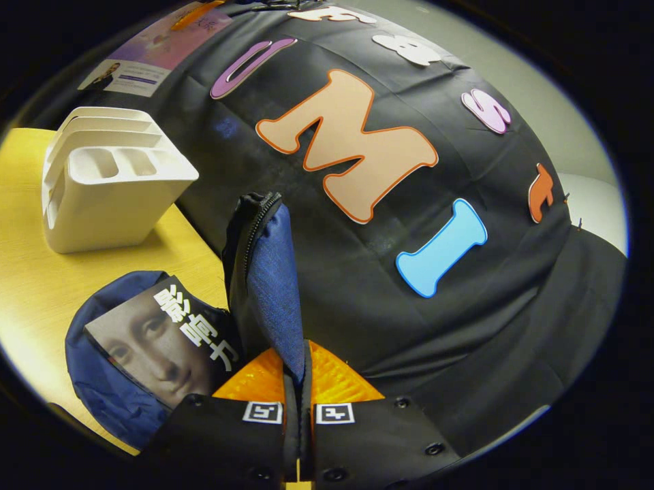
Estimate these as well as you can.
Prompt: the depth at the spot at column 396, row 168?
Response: The spot at column 396, row 168 sits about 45.8 centimetres away.

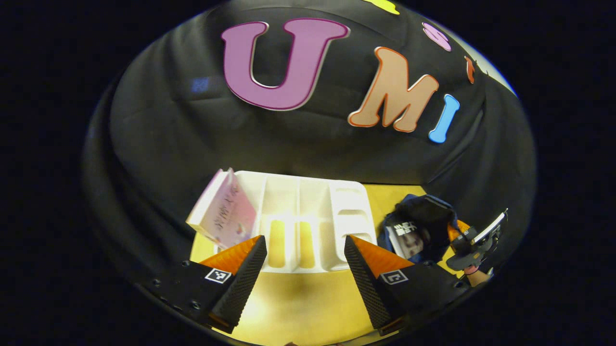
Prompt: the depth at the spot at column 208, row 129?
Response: The spot at column 208, row 129 sits about 38.4 centimetres away.

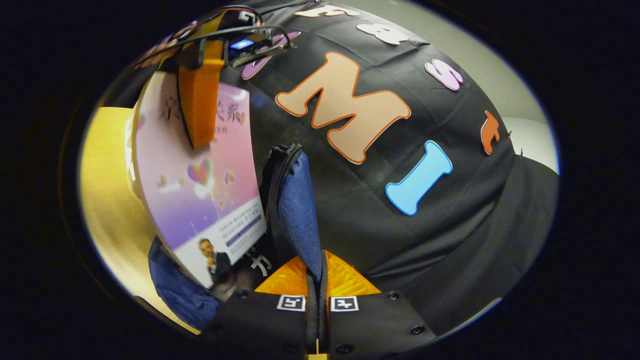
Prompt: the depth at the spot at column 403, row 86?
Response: The spot at column 403, row 86 sits about 38.3 centimetres away.

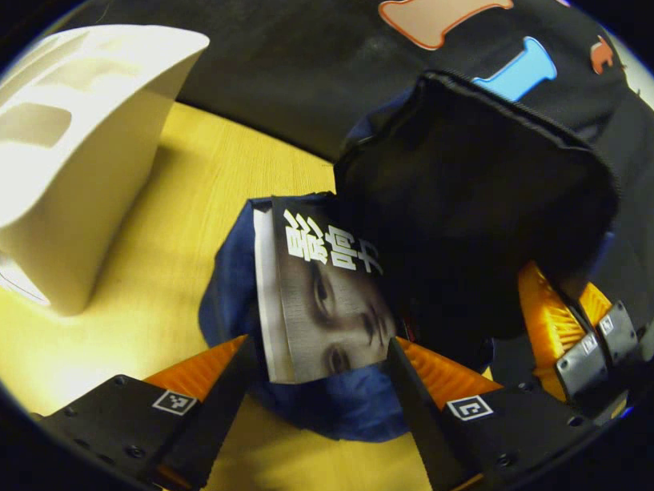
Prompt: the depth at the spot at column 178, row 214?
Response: The spot at column 178, row 214 sits about 25.7 centimetres away.

